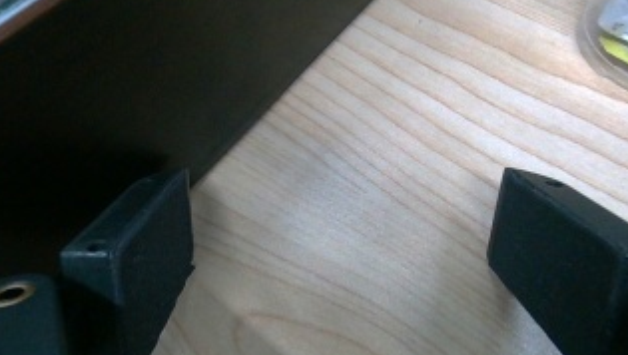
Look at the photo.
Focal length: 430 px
Find the depth of the point at (x=483, y=212). (in centimetres) -> about 11.0cm
How far back from the lens is the point at (x=200, y=90) (centimetres)? -> about 9.0cm
Work out how far the point at (x=70, y=190) is from the camera's viewpoint. (in centimetres) -> about 7.4cm
how about the point at (x=415, y=234), is it farther than 5cm from the camera
Reply YES or NO. -> YES
How far away does the point at (x=603, y=172) sit from the point where this was shot (centimetres)? -> about 11.6cm
